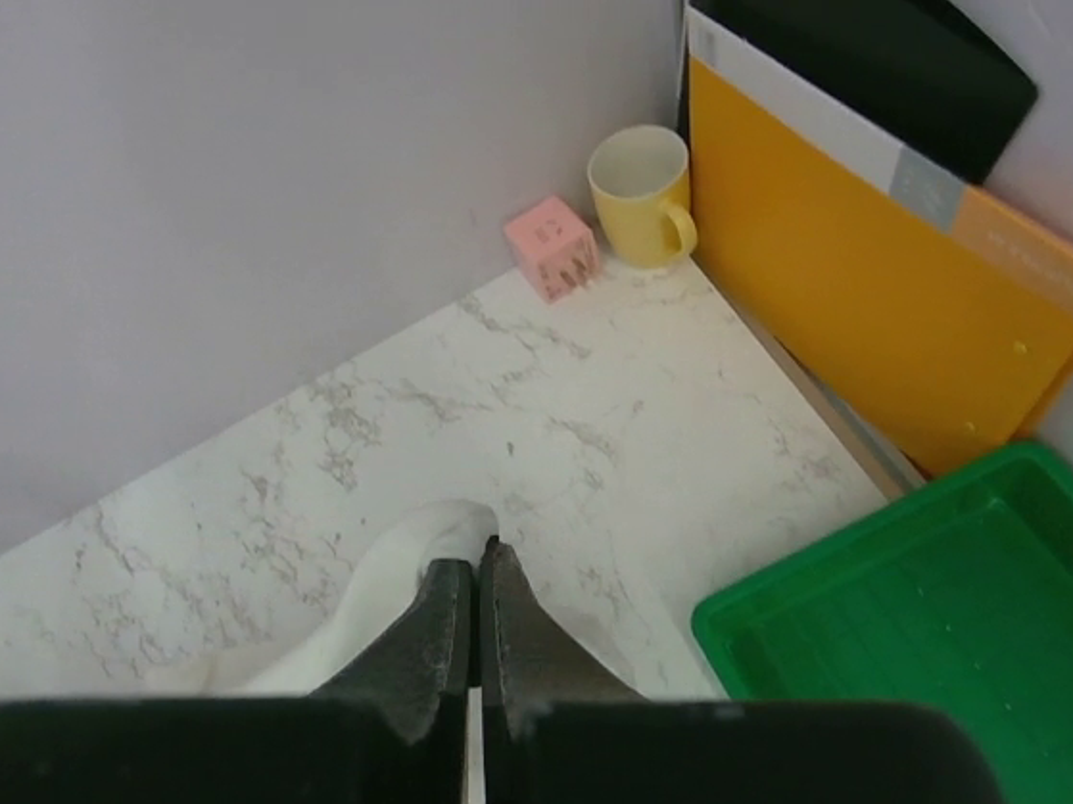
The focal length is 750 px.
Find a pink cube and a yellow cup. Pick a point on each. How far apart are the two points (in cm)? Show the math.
Pink cube: at (553, 242), depth ≈ 65.3 cm
Yellow cup: at (638, 173), depth ≈ 63.3 cm
Difference in the image plane ≈ 8.8 cm
Depth difference = 65.3 − 63.3 = 2.0 cm
Total distance = √(difference in the image plane² + depth difference²) = √(8.8² + 2.0²) = 9.0 cm
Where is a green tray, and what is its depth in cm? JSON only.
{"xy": [958, 601], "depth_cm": 49.2}
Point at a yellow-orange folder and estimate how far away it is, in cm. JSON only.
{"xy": [928, 300], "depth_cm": 45.2}
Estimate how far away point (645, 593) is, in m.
0.556
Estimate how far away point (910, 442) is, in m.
0.549
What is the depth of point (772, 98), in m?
0.476
